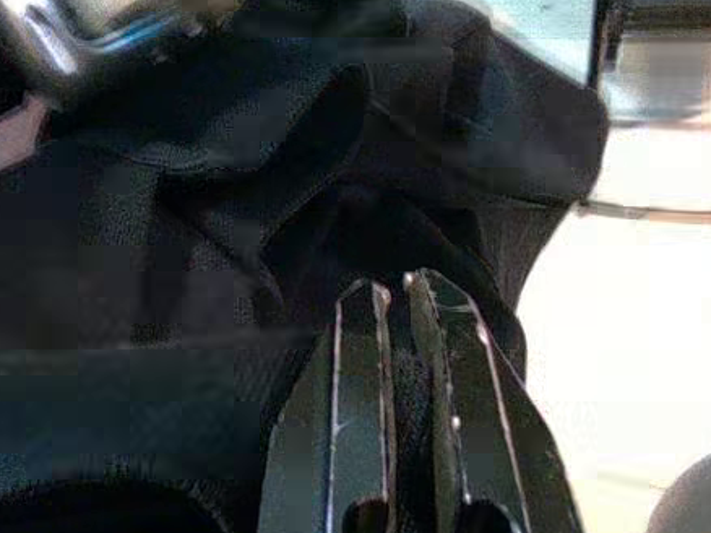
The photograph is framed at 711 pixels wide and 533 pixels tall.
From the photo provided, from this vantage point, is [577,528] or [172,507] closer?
[577,528]

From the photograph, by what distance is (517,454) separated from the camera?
0.069 meters

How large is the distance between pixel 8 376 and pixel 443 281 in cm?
6.0

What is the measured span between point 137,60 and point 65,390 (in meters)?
0.072

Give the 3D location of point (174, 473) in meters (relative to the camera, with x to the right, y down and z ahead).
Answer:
(-0.021, 0.024, 0.078)

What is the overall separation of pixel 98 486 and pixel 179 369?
17 mm

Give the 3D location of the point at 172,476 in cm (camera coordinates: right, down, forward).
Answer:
(-2.1, 2.4, 7.8)

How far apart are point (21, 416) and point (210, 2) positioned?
0.088 metres

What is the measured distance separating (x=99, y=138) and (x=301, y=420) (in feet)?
0.315

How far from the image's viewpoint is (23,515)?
0.083 m

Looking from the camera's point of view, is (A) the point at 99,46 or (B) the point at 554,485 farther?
(A) the point at 99,46

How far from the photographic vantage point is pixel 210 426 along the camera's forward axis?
0.269ft

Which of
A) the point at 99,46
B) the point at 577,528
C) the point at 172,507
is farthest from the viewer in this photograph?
the point at 99,46

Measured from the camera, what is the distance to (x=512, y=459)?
68 mm

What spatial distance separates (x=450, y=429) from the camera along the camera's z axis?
7.1 centimetres

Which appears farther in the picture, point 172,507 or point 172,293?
point 172,293

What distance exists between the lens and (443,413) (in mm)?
75

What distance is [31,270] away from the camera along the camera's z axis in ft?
0.420

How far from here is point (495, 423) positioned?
0.072 m

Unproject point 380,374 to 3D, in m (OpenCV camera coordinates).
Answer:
(0.003, 0.012, 0.077)

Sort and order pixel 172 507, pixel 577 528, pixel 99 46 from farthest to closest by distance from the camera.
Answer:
pixel 99 46 → pixel 172 507 → pixel 577 528

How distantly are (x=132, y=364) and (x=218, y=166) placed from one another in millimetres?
60

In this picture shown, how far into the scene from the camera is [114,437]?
8.1cm
